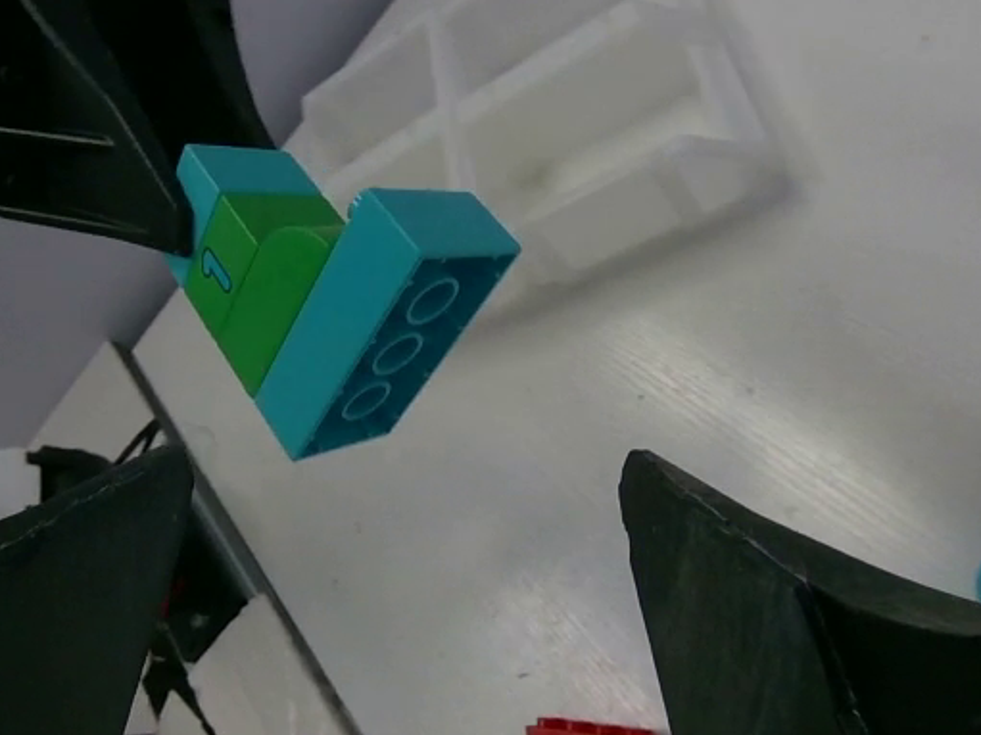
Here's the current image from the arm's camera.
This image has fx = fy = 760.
Query: If sunlight bounced off a mirror at the green brick at (246, 219) and landed on the teal block at (417, 261), which way in the frame would the reflected light travel, right or left? Answer in JSON.
Result: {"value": "right"}
Query: If a sideways scanning beam hits the teal block at (417, 261) after the green brick at (246, 219), is it travelling toward the left or right? Answer in JSON.
Result: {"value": "right"}
